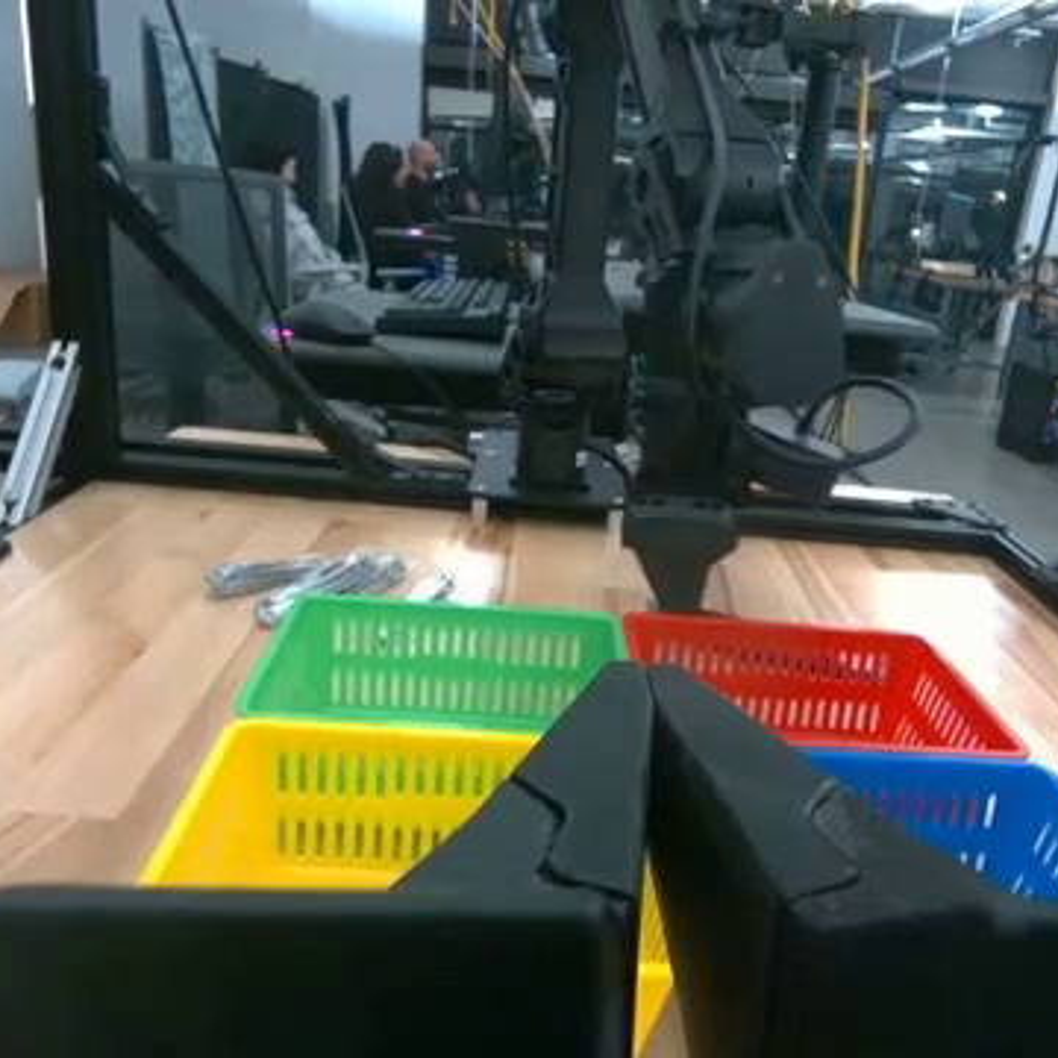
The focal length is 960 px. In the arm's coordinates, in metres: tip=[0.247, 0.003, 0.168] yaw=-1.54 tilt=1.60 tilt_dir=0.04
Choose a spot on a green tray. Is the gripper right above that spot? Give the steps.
Green tray: at (377, 659)
Going straight down, the gripper lands: below the image
Offset right in the image ≈ -0.087 m
Offset up in the image ≈ 0.311 m
Image right, in the arm's axes = (cos(yaw), sin(yaw)) = (cos(-1.54), sin(-1.54)) = (0.031, -1.000)
Image up, in the arm's axes = (-sin(yaw), cos(yaw)) = (1.000, 0.031)
Move = offset right × image right + offset up × image up = -0.087 × (0.031, -1.000) + 0.311 × (1.000, 0.031) = (0.308, 0.097) m
New position = tip + move = (0.247, 0.003) + (0.308, 0.097) = (0.555, 0.100) m
Length of the move = √(0.308² + 0.097²) = 0.323 m
Lined up (within 0.02 m)? 0.323 ≥ 0.02, so no
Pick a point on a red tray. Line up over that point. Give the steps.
Red tray: at (847, 689)
Going straight down, the gripper lands: below the image
Offset right in the image ≈ 0.142 m
Offset up in the image ≈ 0.324 m
Image right, in the arm's axes = (cos(yaw), sin(yaw)) = (cos(-1.54), sin(-1.54)) = (0.031, -1.000)
Image up, in the arm's axes = (-sin(yaw), cos(yaw)) = (1.000, 0.031)
Move = offset right × image right + offset up × image up = 0.142 × (0.031, -1.000) + 0.324 × (1.000, 0.031) = (0.328, -0.132) m
New position = tip + move = (0.247, 0.003) + (0.328, -0.132) = (0.575, -0.129) m
Length of the move = √(0.328² + (-0.132)²) = 0.354 m
Lined up already (within 0.02 m)? 0.354 ≥ 0.02, so no
